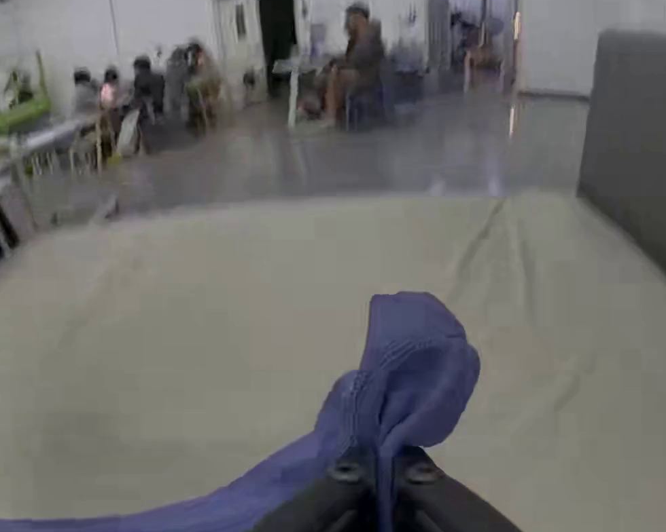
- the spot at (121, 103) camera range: 3.95 meters
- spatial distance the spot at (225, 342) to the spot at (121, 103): 4.55 meters
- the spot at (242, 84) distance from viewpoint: 6.19 meters
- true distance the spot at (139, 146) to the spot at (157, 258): 4.13 meters
